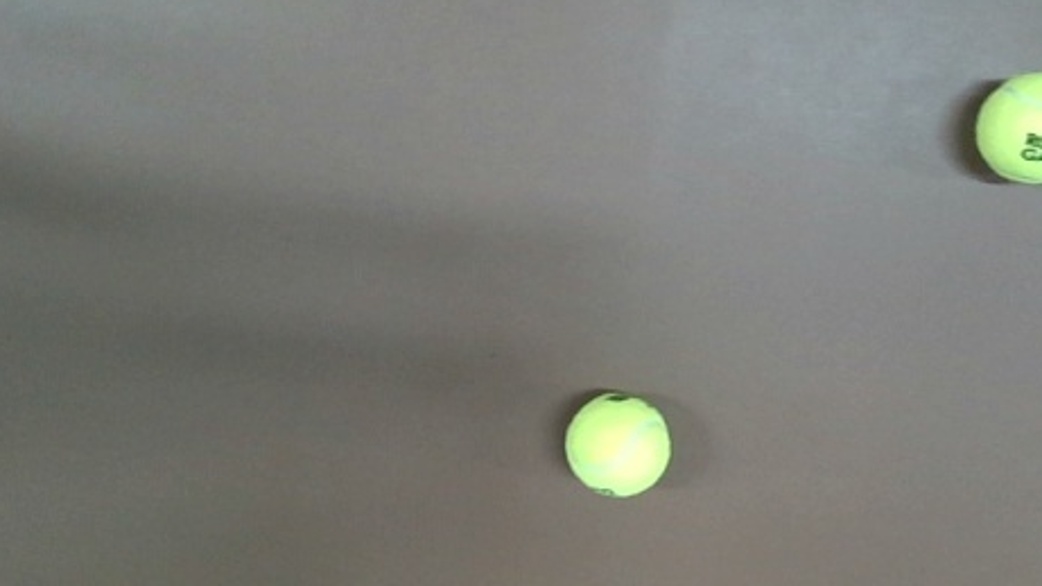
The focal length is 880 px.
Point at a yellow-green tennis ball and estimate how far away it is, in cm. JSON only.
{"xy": [1036, 127], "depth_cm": 52.0}
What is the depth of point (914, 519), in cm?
62.9
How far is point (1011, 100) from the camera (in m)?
0.529
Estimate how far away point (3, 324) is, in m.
0.604
